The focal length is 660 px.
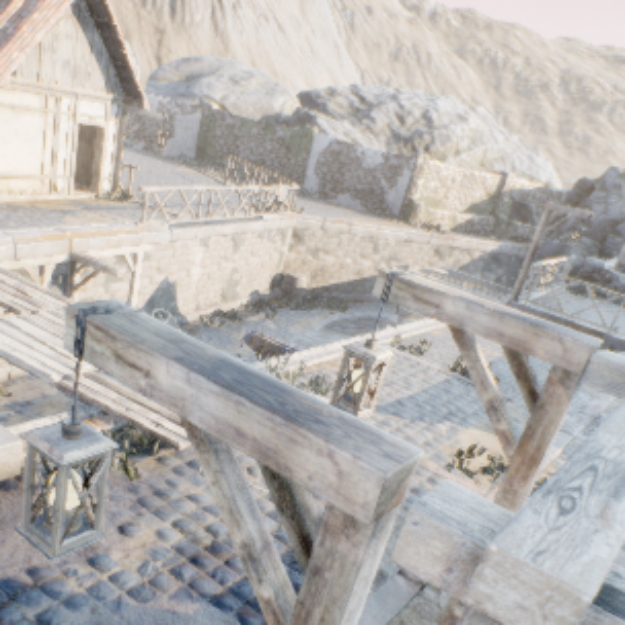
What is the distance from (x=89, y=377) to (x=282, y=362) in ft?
11.6

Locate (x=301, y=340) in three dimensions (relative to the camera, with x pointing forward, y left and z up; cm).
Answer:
(2380, 49, -114)

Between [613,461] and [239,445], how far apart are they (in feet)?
4.24

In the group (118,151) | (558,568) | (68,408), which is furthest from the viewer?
(118,151)

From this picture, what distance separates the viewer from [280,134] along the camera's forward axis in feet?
122

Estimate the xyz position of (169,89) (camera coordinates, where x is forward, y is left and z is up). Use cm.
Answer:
(4211, 885, 1301)

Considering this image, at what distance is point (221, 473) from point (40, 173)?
63.4 ft

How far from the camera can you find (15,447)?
6.20 m

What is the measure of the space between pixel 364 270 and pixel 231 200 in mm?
6835

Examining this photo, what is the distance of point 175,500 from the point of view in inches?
260

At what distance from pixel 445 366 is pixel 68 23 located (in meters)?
14.0

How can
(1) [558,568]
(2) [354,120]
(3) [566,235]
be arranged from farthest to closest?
(2) [354,120], (3) [566,235], (1) [558,568]

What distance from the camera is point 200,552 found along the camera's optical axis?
19.3 ft

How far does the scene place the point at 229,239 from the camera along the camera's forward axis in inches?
932

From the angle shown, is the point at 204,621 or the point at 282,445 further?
the point at 204,621

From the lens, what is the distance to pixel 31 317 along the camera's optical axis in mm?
9842

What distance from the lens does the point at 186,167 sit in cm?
3659

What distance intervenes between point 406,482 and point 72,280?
15652mm

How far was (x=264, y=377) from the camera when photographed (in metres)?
2.39

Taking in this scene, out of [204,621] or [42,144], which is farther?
[42,144]

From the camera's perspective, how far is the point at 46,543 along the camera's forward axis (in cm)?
270

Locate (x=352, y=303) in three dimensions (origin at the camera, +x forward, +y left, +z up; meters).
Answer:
(30.80, -1.69, 0.18)

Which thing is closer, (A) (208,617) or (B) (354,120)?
(A) (208,617)
